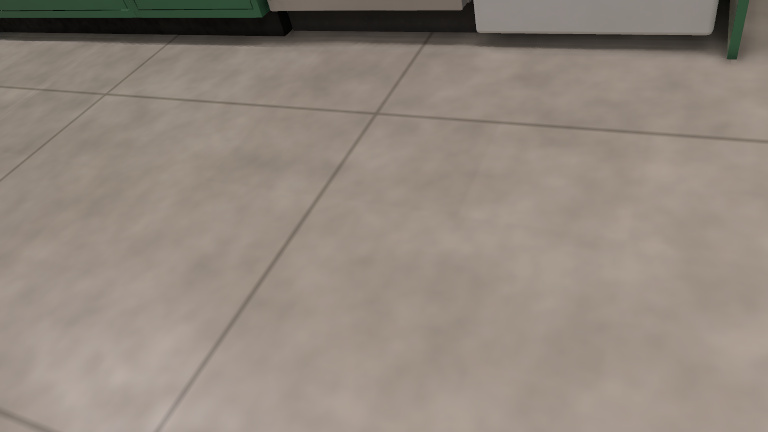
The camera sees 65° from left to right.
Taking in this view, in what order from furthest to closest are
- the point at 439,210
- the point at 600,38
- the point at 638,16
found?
1. the point at 600,38
2. the point at 638,16
3. the point at 439,210

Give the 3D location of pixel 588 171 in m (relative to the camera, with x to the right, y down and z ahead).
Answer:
(0.395, -0.086, 1.174)

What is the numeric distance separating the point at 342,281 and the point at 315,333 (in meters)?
0.116

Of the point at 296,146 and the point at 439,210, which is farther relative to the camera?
the point at 296,146

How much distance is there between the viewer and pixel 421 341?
37.79 inches

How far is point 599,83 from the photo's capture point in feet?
4.539

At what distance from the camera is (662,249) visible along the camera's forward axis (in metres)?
1.001

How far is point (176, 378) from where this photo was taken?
100.0 cm

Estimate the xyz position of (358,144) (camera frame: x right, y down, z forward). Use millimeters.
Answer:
(-58, -164, 1391)

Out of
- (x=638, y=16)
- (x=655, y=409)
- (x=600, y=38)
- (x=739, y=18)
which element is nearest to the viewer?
(x=655, y=409)

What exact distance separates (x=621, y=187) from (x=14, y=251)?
4.210 ft

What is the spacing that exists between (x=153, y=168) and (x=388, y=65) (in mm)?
661

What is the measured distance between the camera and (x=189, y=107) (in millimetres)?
1680

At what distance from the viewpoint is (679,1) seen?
4.387 feet

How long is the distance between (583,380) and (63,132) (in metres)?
1.537

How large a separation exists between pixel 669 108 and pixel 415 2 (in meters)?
0.691

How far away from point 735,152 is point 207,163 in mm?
1125

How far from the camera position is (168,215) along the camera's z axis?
4.374 feet

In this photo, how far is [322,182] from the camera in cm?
131.3

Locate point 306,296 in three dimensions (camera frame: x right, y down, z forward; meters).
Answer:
(-0.137, 0.143, 1.078)

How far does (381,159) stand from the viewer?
1332mm

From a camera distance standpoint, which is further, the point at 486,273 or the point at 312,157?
the point at 312,157

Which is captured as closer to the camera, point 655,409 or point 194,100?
point 655,409
